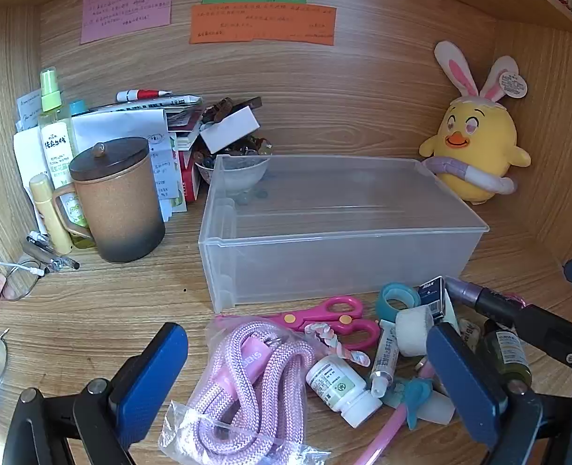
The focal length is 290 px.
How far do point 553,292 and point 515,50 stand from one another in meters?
0.412

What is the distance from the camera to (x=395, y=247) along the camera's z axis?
22.3 cm

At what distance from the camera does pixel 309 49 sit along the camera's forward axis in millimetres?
364

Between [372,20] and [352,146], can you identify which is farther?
[352,146]

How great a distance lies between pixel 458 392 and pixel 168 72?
0.459m

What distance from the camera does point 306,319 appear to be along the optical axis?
8.90 inches

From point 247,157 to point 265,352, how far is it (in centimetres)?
22.1

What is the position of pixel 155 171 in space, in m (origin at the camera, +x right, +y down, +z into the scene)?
(-0.160, -0.075, 0.322)

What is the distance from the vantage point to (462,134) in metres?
0.362

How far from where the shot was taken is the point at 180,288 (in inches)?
10.15

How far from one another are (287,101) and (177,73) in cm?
17.3

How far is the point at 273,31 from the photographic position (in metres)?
0.340

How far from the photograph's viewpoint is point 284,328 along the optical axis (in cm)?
20.2

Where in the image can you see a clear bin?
(340, 241)

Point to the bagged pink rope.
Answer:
[246, 399]

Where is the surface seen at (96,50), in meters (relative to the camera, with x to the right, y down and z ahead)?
(-0.287, -0.271, 0.295)

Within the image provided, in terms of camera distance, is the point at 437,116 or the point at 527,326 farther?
the point at 437,116

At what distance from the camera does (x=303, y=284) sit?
23.8cm

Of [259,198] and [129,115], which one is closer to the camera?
[129,115]
